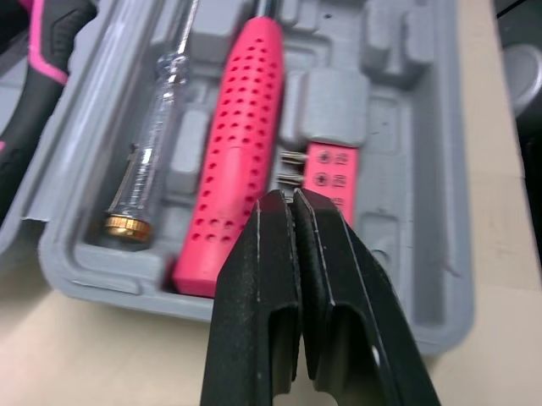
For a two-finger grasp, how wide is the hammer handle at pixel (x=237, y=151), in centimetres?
2.2 centimetres
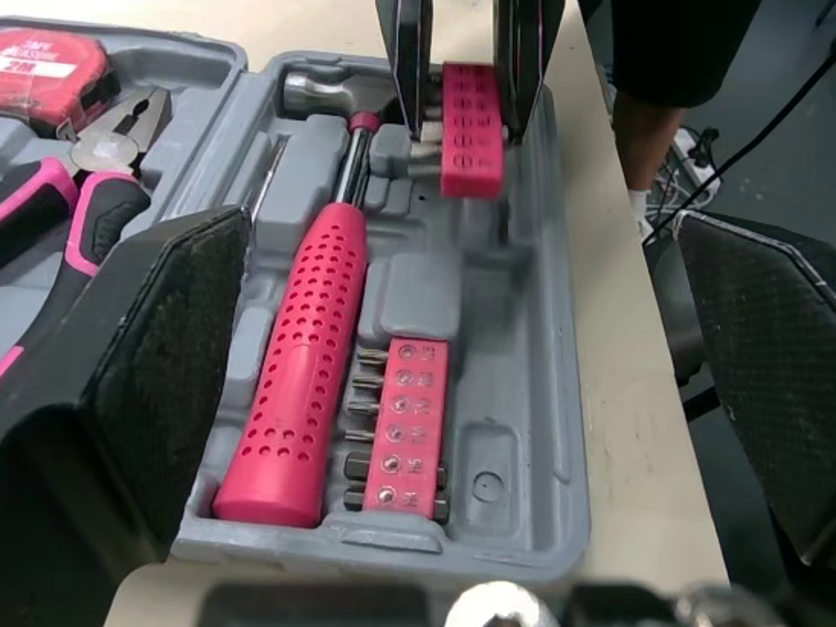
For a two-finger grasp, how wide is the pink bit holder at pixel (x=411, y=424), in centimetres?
1.7 centimetres
